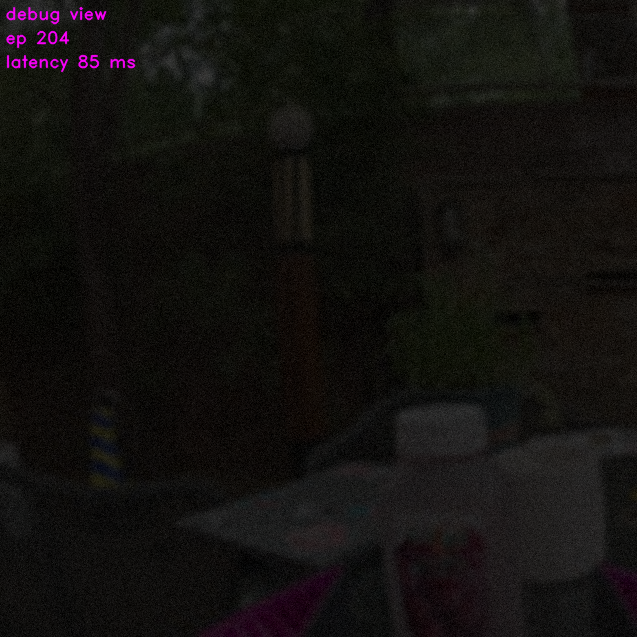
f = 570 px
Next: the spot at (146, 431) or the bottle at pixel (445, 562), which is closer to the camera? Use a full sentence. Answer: Of the spot at (146, 431) and the bottle at pixel (445, 562), nearest the camera position is the bottle at pixel (445, 562).
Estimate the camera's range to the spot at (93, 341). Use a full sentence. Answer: The z-distance from the camera to the spot at (93, 341) is 3.32 m.
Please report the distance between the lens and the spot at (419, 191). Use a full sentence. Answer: The spot at (419, 191) is at a depth of 3.43 m.
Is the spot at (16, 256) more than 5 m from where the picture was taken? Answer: No
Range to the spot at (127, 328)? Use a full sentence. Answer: The range from the camera to the spot at (127, 328) is 3.45 m.
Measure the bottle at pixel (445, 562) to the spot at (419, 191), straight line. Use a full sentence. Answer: The distance from the bottle at pixel (445, 562) to the spot at (419, 191) is 3.38 m.
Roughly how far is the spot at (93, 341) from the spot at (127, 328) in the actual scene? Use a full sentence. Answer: The distance from the spot at (93, 341) to the spot at (127, 328) is 0.23 m.
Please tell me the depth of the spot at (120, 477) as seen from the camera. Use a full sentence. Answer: The spot at (120, 477) lies at roughly 3.00 m from the camera.
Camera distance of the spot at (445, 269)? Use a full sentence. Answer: Seen from the camera, the spot at (445, 269) lies at a depth of 3.42 m.
